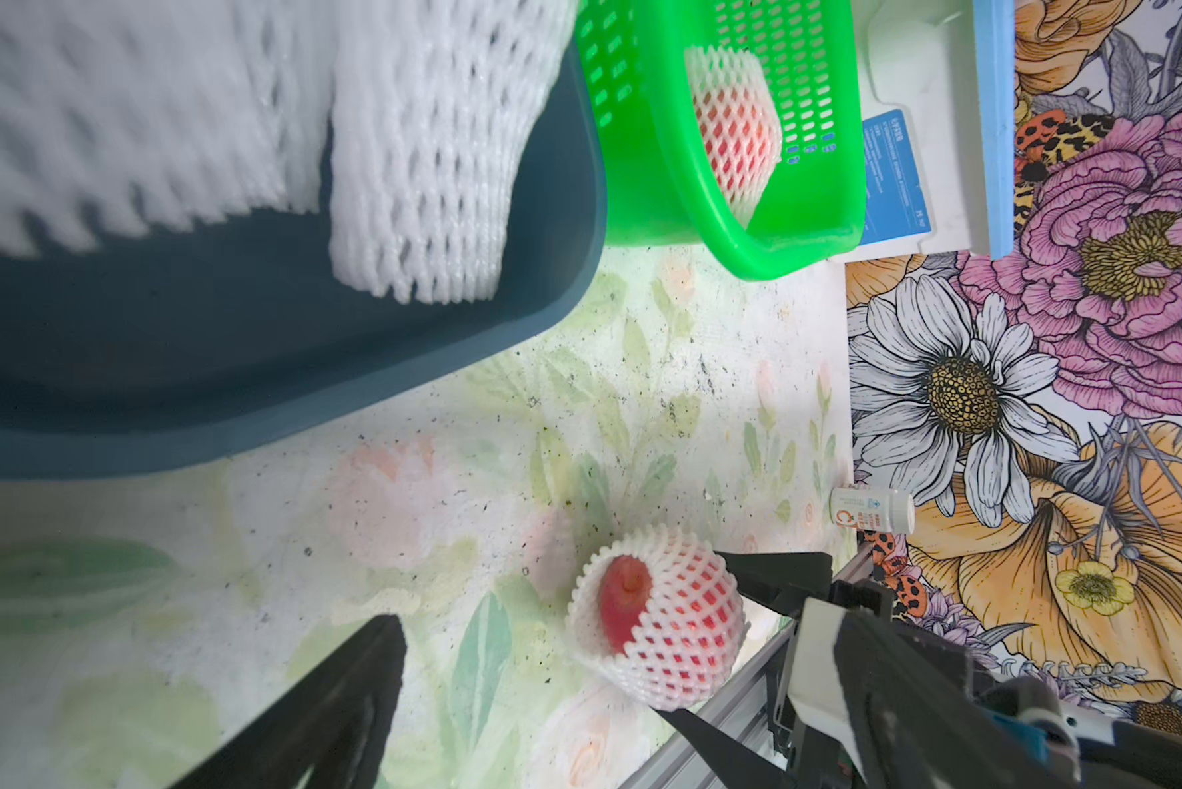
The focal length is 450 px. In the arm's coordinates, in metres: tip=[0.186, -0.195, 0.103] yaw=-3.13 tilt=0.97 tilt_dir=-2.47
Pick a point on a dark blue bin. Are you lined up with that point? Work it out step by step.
Dark blue bin: at (184, 345)
Spot straight below the gripper: (414, 550)
Offset right in the image ≈ -0.061 m
Offset up in the image ≈ 0.062 m
Image right, in the arm's axes = (cos(yaw), sin(yaw)) = (cos(-3.13), sin(-3.13)) = (-1.000, -0.012)
Image up, in the arm's axes = (-sin(yaw), cos(yaw)) = (0.012, -1.000)
Move = offset right × image right + offset up × image up = -0.061 × (-1.000, -0.012) + 0.062 × (0.012, -1.000) = (0.062, -0.061) m
Target = tip + move = (0.186, -0.195) + (0.062, -0.061) = (0.248, -0.256) m
Distance to move = √(0.062² + (-0.061)²) = 0.087 m
Lined up (within 0.02 m)? 0.087 ≥ 0.02, so no
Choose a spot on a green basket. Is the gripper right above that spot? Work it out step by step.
Green basket: at (646, 193)
Spot straight below the gripper: (414, 550)
Offset right in the image ≈ 0.061 m
Offset up in the image ≈ 0.126 m
Image right, in the arm's axes = (cos(yaw), sin(yaw)) = (cos(-3.13), sin(-3.13)) = (-1.000, -0.012)
Image up, in the arm's axes = (-sin(yaw), cos(yaw)) = (0.012, -1.000)
Move = offset right × image right + offset up × image up = 0.061 × (-1.000, -0.012) + 0.126 × (0.012, -1.000) = (-0.059, -0.127) m
Target = tip + move = (0.186, -0.195) + (-0.059, -0.127) = (0.127, -0.322) m
Distance to move = √((-0.059)² + (-0.127)²) = 0.140 m
Lined up (within 0.02 m)? 0.140 ≥ 0.02, so no
